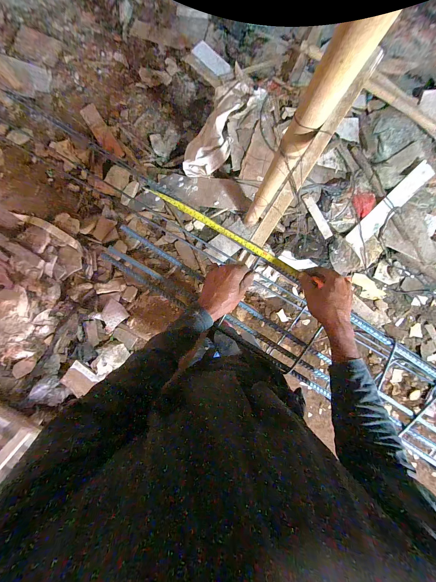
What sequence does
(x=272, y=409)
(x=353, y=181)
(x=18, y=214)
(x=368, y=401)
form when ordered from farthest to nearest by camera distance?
(x=18, y=214) > (x=353, y=181) > (x=272, y=409) > (x=368, y=401)

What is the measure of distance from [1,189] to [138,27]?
4.247ft

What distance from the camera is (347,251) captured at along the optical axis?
1.261 m

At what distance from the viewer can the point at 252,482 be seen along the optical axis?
36.3cm

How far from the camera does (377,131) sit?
1243 millimetres

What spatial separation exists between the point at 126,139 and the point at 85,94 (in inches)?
13.51

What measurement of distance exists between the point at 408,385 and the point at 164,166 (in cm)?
192.8

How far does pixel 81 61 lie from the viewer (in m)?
1.370

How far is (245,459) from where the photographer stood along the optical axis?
15.23 inches

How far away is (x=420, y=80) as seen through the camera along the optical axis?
1.258 metres

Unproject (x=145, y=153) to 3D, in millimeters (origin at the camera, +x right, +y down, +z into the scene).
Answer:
(-452, -849, 1410)

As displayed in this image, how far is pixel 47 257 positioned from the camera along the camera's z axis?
1.344 metres

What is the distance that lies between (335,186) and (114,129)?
1.358m

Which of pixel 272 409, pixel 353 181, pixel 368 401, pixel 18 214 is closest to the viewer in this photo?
pixel 368 401

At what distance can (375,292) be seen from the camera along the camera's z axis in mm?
1342

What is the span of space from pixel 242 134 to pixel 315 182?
463 mm

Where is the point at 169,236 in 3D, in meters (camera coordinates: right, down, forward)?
(-0.296, -0.334, 1.399)

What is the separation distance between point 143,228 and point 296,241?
923 mm

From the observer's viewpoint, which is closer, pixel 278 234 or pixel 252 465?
pixel 252 465

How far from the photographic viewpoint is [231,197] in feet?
4.372

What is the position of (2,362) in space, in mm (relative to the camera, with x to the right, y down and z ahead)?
(-1195, 398, 1260)

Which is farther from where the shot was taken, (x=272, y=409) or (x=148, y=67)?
(x=148, y=67)

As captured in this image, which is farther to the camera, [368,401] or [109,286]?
[109,286]
